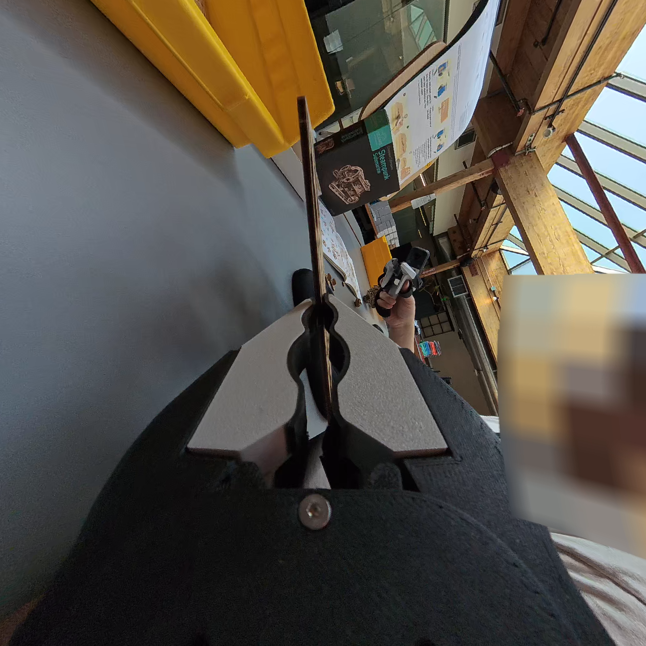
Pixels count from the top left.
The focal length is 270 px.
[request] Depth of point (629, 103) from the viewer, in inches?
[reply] approximately 148.5in
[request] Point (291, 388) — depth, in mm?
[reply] approximately 81mm
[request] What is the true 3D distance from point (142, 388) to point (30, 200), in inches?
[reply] approximately 3.2in
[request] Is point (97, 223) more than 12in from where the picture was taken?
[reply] no
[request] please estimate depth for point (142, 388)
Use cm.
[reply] approximately 11.8cm
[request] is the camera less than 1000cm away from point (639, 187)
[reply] yes
